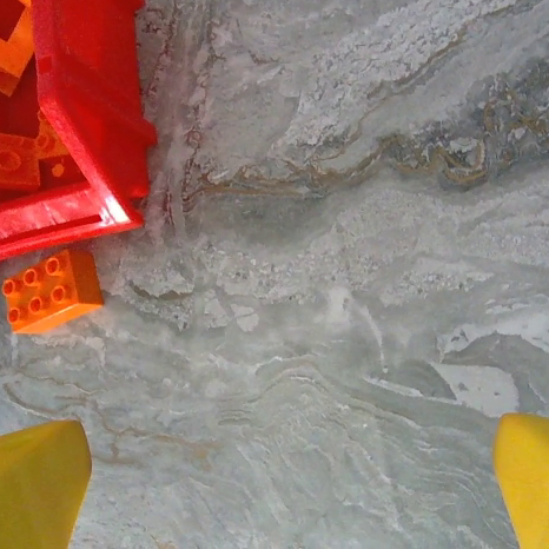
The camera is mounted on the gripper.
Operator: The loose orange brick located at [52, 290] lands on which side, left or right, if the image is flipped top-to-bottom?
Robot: left
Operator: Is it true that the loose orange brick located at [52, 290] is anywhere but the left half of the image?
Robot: no
